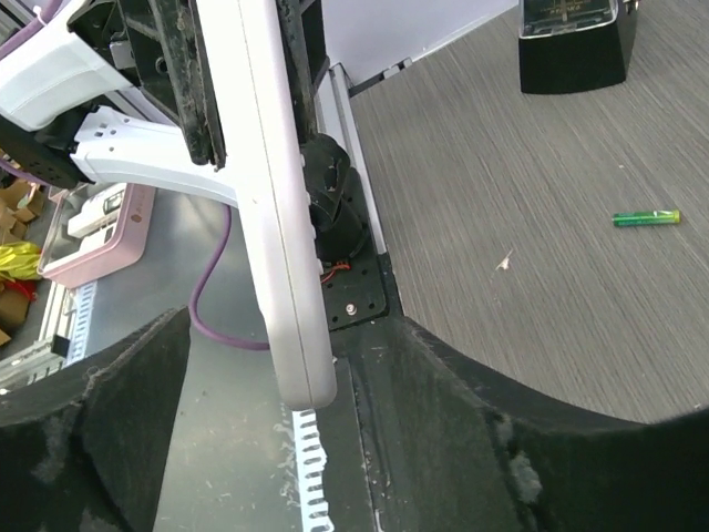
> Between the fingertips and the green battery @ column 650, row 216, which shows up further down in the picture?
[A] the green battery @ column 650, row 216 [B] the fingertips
[B]
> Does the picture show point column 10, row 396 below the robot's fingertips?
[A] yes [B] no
[A]
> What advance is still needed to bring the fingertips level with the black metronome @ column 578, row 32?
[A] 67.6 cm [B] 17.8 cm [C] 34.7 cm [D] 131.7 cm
[C]
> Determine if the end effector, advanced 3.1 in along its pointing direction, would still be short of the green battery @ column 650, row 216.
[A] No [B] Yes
[B]
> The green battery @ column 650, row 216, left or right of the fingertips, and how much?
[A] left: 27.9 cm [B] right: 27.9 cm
[B]
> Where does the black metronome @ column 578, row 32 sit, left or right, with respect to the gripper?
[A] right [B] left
[A]
